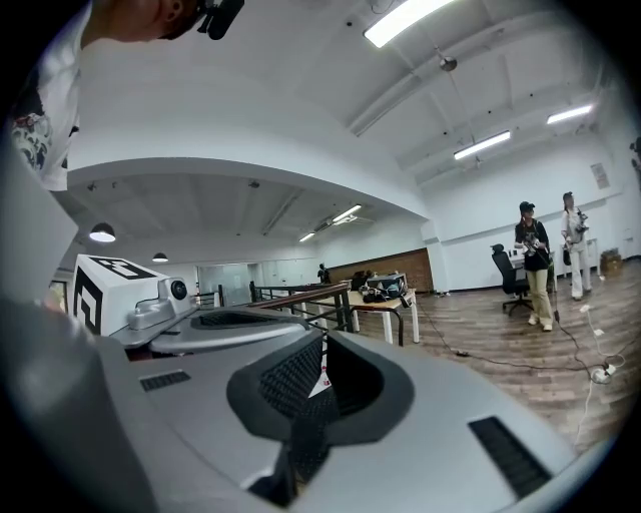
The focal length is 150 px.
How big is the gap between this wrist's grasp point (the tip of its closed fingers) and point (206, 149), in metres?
1.51

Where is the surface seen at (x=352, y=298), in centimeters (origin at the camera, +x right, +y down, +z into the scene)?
(40.0, 56.8, 206.1)

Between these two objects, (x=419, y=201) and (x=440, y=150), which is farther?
(x=419, y=201)

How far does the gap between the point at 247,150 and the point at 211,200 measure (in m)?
3.66

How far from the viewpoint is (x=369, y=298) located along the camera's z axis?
5.325ft

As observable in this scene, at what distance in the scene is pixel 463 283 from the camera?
318.1 cm

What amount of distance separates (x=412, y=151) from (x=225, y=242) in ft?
22.89

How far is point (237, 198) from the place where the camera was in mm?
3798

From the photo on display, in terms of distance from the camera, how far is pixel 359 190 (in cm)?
187.1

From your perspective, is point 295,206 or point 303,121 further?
point 295,206

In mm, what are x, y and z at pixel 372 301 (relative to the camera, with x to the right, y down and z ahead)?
(537, 482, 1598)

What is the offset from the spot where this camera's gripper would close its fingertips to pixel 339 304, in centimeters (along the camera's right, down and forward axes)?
(18.0, 46.5, 153.1)

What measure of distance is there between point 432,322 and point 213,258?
280.67 inches

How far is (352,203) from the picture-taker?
475.9 cm

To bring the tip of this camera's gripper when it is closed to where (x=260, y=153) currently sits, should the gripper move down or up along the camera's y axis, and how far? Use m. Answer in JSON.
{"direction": "up", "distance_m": 0.993}

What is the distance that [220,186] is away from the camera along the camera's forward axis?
10.441 ft

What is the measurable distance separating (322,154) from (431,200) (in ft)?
12.19

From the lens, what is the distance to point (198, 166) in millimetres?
935

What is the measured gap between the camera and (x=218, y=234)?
18.243 feet

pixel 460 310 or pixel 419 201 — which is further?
pixel 419 201

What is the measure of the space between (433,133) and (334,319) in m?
3.81

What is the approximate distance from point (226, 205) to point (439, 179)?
623.5 centimetres

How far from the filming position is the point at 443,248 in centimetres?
359.9

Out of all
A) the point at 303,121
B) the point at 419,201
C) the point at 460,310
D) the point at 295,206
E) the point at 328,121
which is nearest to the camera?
the point at 303,121

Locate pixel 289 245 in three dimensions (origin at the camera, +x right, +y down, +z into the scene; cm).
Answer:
(-146.3, -50.7, 648.3)

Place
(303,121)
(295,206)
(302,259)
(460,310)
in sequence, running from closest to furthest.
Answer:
(303,121), (460,310), (295,206), (302,259)

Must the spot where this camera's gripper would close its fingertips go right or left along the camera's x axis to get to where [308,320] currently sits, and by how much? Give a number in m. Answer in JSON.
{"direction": "left", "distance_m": 0.119}
